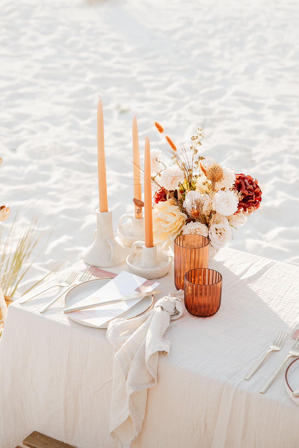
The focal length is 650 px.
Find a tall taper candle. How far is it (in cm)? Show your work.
Pixel: (101, 160)
Edges: (99, 98), (103, 211)
Apparent size = sqrt((103 - 99)**2 + (211 - 98)**2) = 113 px
Physical size ~ 27.7 cm
Depth = focal length * physical size / apparent size = 650 * 27.7 / 113 = 159.3 cm
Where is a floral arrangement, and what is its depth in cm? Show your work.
Pixel: (198, 196)
Edges: (151, 170), (246, 220)
Apparent size = sqrt((246 - 151)**2 + (220 - 170)**2) = 107 px
Physical size ~ 25.8 cm
Depth = focal length * physical size / apparent size = 650 * 25.8 / 107 = 156.7 cm
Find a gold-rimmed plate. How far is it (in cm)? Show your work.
Pixel: (91, 289)
Edges: (65, 295), (150, 308)
Apparent size = sqrt((150 - 65)**2 + (308 - 295)**2) = 86 px
Physical size ~ 19.8 cm
Depth = focal length * physical size / apparent size = 650 * 19.8 / 86 = 149.7 cm
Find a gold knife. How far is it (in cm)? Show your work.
Pixel: (109, 301)
Edges: (63, 311), (160, 291)
Apparent size = sqrt((160 - 63)**2 + (311 - 291)**2) = 99 px
Physical size ~ 22.1 cm
Depth = focal length * physical size / apparent size = 650 * 22.1 / 99 = 145.1 cm
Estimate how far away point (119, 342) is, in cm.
133.7
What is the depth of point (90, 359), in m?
1.399
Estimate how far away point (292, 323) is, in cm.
143.1
